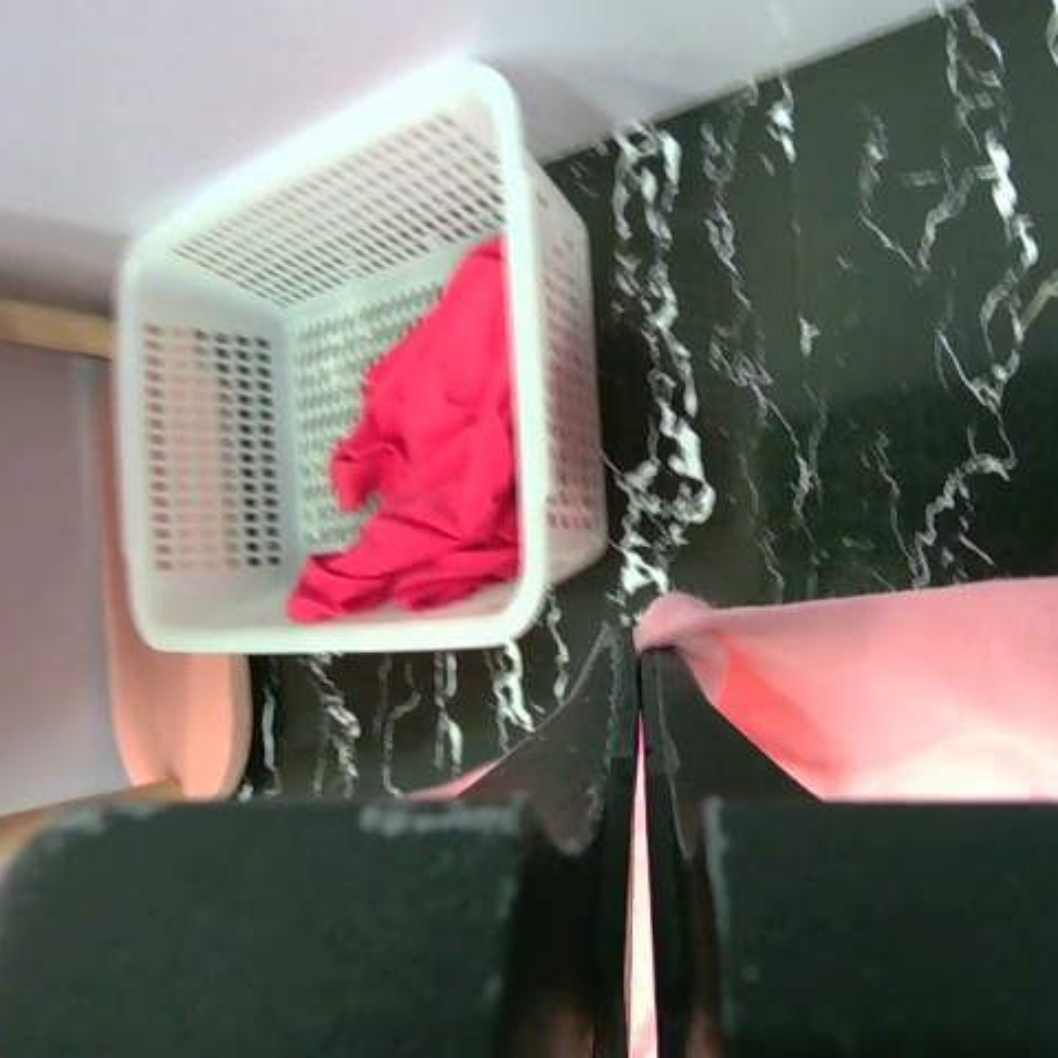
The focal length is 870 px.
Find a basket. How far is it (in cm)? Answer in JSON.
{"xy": [261, 298], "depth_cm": 59.4}
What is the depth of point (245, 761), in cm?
66.0
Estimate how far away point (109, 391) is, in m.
0.72
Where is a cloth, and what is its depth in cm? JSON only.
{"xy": [428, 450], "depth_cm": 47.8}
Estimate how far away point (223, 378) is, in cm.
58.9
